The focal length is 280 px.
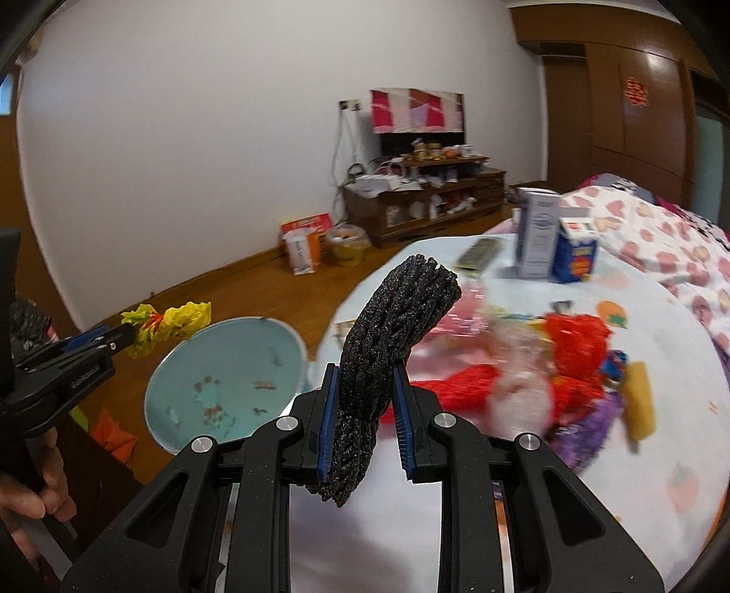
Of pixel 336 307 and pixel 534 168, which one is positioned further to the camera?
pixel 534 168

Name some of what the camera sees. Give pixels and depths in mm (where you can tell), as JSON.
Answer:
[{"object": "remote", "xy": [478, 253], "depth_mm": 414}, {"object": "white carton", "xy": [539, 236], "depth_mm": 339}, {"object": "blue box", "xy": [575, 256], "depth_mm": 327}, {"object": "bin", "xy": [218, 379], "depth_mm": 398}, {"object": "heart quilt", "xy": [675, 241]}]

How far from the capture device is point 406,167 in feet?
5.941

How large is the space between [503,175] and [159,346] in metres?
3.011

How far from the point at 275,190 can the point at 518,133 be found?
3098 millimetres

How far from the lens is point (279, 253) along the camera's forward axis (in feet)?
6.635

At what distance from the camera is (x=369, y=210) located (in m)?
1.840

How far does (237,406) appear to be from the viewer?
43.2 cm

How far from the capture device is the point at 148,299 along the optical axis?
165.0 cm

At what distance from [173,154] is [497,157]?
3196mm

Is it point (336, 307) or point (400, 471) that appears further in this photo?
point (336, 307)

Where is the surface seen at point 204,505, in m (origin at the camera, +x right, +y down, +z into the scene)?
(-0.037, 0.049, 0.046)

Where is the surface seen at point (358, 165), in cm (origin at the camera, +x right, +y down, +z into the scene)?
(-1.6, -104.9, 203.1)

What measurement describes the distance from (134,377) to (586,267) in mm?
1816

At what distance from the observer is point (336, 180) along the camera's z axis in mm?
2008

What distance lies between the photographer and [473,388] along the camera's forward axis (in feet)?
0.665

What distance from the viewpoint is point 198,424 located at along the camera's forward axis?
1.150 ft
